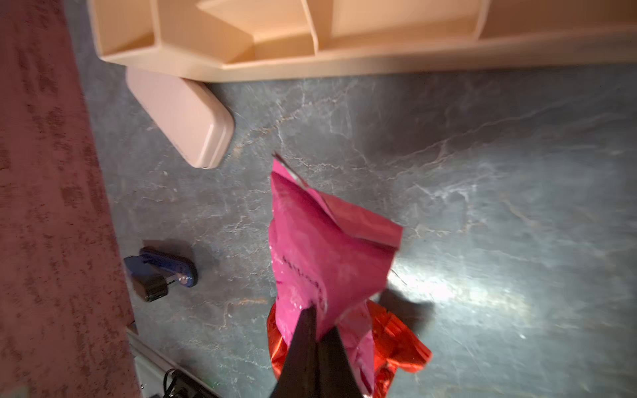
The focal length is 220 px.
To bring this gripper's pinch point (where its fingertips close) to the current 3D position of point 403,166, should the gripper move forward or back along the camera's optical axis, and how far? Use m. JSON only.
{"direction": "forward", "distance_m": 0.071}

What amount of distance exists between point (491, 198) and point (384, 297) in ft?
0.356

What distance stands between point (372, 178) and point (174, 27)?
16.3 cm

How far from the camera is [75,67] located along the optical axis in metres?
0.452

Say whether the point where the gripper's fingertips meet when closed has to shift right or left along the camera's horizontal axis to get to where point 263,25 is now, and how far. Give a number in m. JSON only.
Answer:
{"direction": "left", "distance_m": 0.038}

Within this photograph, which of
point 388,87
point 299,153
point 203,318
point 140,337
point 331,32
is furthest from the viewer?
point 140,337

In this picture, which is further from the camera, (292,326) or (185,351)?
(185,351)

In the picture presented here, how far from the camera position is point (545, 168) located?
0.128m

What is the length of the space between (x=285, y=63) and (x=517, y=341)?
23.2 cm

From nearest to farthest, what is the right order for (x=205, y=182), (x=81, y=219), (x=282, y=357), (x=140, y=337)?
(x=282, y=357)
(x=205, y=182)
(x=81, y=219)
(x=140, y=337)

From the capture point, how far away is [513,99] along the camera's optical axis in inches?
5.11

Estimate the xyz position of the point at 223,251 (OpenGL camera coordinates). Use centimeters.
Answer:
(-12.0, -6.8, -29.5)

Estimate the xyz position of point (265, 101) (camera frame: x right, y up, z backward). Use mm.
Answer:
(-48, 86, -219)

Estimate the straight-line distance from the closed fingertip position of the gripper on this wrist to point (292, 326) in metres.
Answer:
0.015

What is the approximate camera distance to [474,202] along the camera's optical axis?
0.487ft

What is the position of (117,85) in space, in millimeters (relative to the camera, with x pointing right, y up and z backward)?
(-318, 167, -359)

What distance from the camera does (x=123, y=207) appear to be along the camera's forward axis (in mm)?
427

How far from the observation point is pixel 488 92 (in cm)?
13.5

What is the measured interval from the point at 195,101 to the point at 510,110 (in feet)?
0.845

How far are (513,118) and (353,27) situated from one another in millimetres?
108

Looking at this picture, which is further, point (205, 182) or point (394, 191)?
point (205, 182)

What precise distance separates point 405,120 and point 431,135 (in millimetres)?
20

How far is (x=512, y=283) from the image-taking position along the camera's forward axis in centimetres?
14.6

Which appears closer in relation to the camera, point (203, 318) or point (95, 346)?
point (203, 318)

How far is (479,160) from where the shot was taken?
0.469 ft

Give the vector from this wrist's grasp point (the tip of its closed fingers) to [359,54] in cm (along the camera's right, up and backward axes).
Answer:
(2.4, 12.3, -2.8)

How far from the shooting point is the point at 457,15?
111 mm
